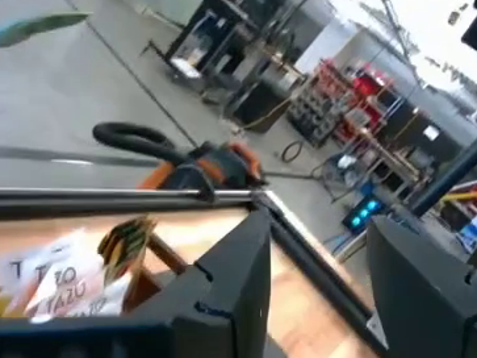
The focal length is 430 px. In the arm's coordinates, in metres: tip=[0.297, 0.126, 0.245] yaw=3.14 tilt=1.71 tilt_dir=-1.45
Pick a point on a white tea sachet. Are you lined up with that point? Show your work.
White tea sachet: at (61, 275)
Spot straight below the gripper: below the image
Error right in the image ~ -0.062 m
Error up in the image ~ 0.144 m
Image right, in the arm's axes = (cos(yaw), sin(yaw)) = (cos(3.14), sin(3.14)) = (-1.000, 0.002)
Image up, in the arm's axes = (-sin(yaw), cos(yaw)) = (-0.002, -1.000)
Move = error right * image right + error up * image up = -0.062 * (-1.000, 0.002) + 0.144 * (-0.002, -1.000) = (0.062, -0.144) m
Target = tip + move = (0.297, 0.126) + (0.062, -0.144) = (0.359, -0.018) m
Length of the move = sqrt(0.062**2 + (-0.144)**2) = 0.157 m
Lined up (within 0.02 m)? 0.157 >= 0.02, so no
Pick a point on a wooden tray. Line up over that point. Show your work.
Wooden tray: at (166, 254)
Spot straight below the gripper: below the image
Error right in the image ~ -0.017 m
Error up in the image ~ 0.255 m
Image right, in the arm's axes = (cos(yaw), sin(yaw)) = (cos(3.14), sin(3.14)) = (-1.000, 0.002)
Image up, in the arm's axes = (-sin(yaw), cos(yaw)) = (-0.002, -1.000)
Move = error right * image right + error up * image up = -0.017 * (-1.000, 0.002) + 0.255 * (-0.002, -1.000) = (0.016, -0.255) m
Target = tip + move = (0.297, 0.126) + (0.016, -0.255) = (0.313, -0.129) m
Length of the move = sqrt(0.016**2 + (-0.255)**2) = 0.256 m
Lined up already (within 0.02 m)? 0.256 >= 0.02, so no
